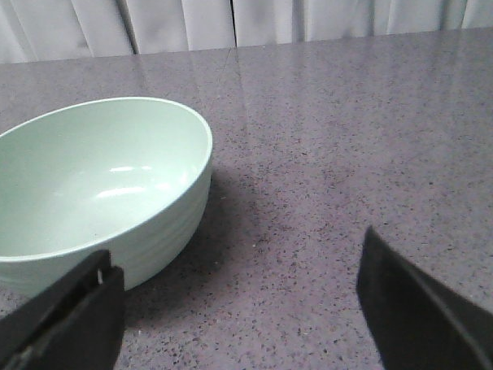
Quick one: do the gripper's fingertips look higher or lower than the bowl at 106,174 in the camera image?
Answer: Lower.
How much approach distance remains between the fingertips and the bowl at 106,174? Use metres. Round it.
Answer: Roughly 0.27 m.
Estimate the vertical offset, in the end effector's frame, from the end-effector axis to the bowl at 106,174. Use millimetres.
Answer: Down by 75 mm.
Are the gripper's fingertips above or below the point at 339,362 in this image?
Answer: Above.
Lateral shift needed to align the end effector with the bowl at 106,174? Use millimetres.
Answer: Left by 126 mm.
